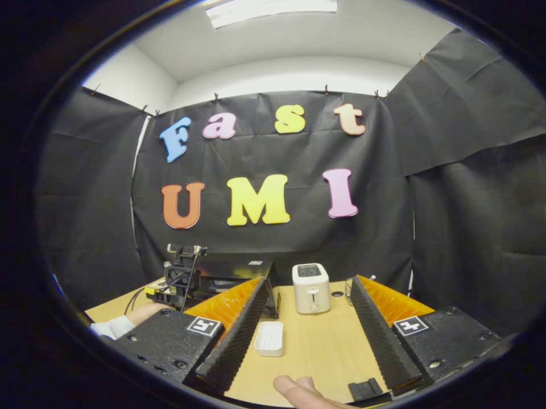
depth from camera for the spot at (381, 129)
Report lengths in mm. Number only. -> 983
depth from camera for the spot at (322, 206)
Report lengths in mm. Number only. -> 1000
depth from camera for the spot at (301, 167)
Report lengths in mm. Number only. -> 1063
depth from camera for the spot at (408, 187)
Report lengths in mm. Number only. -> 916
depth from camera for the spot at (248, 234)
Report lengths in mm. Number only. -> 1027
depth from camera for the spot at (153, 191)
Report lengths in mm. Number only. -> 1057
